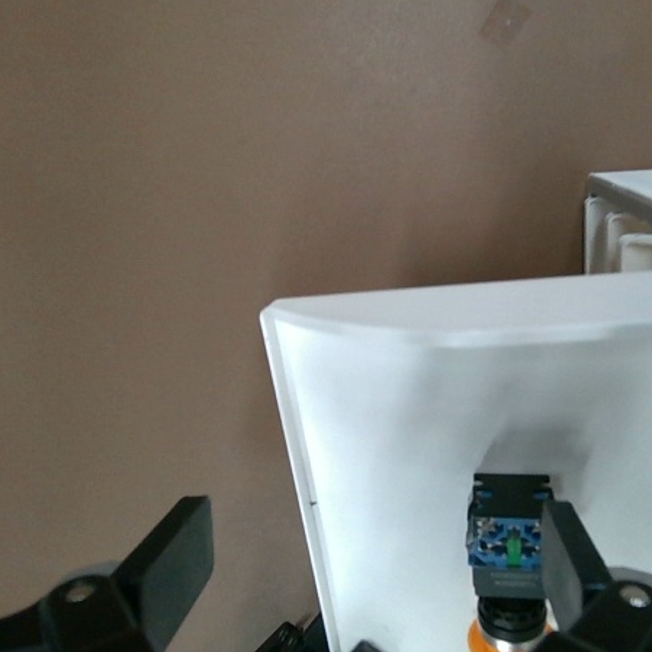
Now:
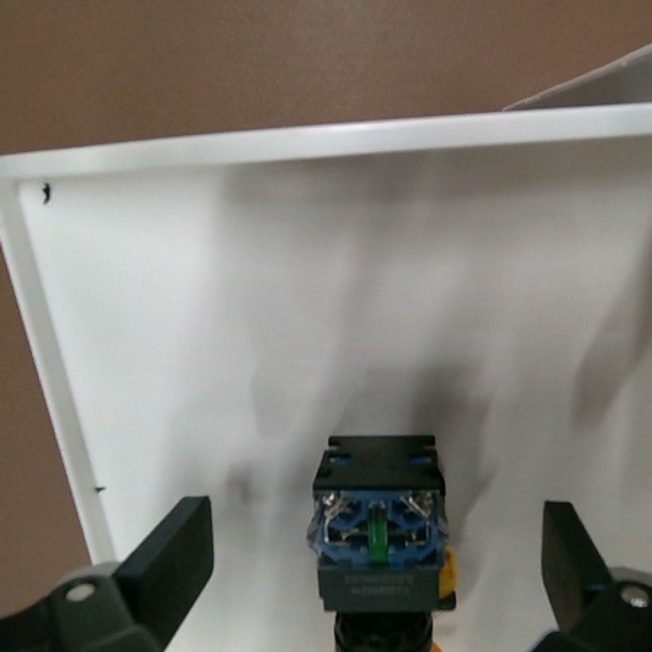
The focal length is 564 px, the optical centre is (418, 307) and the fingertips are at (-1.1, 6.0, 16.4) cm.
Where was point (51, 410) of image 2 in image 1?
[289, 452]
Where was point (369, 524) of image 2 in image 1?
[508, 540]
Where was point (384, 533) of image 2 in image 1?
[518, 545]
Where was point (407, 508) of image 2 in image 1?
[533, 530]
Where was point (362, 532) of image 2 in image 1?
[503, 544]
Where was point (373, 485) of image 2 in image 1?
[511, 514]
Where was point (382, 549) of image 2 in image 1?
[517, 556]
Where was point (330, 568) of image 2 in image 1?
[480, 567]
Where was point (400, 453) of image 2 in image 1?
[526, 490]
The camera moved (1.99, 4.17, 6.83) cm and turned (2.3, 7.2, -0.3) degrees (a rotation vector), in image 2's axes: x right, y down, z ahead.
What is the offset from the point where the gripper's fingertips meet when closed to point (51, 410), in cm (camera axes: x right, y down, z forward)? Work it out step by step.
Match in image 1: (289, 452)
Lens distortion: small
With the camera's turn undone = (289, 452) rotated by (-2.3, -7.2, 0.3) degrees = (209, 482)
Parallax in x = 209 − 51 = 158 px
Pixels from centre = 209 − 418 = -209 px
Depth = (focal length × move right − pixels from centre × move ahead) / parallax = (564 × 1.99 − (-209) × 6.83) / 158 = (1122.36 − (-1427.47)) / 158 = 2549.83 / 158 = 16.1 cm
Right of the camera = (x − centre x) × depth / focal length = (51 − 418) × 16.1 / 564 = -10.5 cm
Down from the camera = (y − centre y) × depth / focal length = (410 − 307) × 16.1 / 564 = 2.9 cm
From the fingertips = (right, down, depth) − fingertips = (-10.5, 2.9, 16.1) − (-1.1, 6.0, 16.4) = (-9.4, -3.1, -0.3) cm
If I closed now, would that point be between the fingertips? no
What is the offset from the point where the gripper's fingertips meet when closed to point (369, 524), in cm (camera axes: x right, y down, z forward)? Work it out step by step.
Match in image 1: (508, 540)
Lens distortion: small
With the camera's turn undone = (508, 540) rotated by (-2.3, -7.2, 0.3) degrees = (436, 564)
Parallax in x = 436 − 369 = 67 px
Pixels from centre = 436 − 418 = 18 px
Depth = (focal length × move right − pixels from centre × move ahead) / parallax = (564 × 1.99 − 18 × 6.83) / 67 = (1122.36 − 122.94) / 67 = 999.42 / 67 = 14.9 cm
Right of the camera = (x − centre x) × depth / focal length = (369 − 418) × 14.9 / 564 = -1.3 cm
Down from the camera = (y − centre y) × depth / focal length = (524 − 307) × 14.9 / 564 = 5.7 cm
From the fingertips = (right, down, depth) − fingertips = (-1.3, 5.7, 14.9) − (-1.1, 6.0, 16.4) = (-0.2, -0.3, -1.5) cm
If I closed now, would that point be between the fingertips? yes
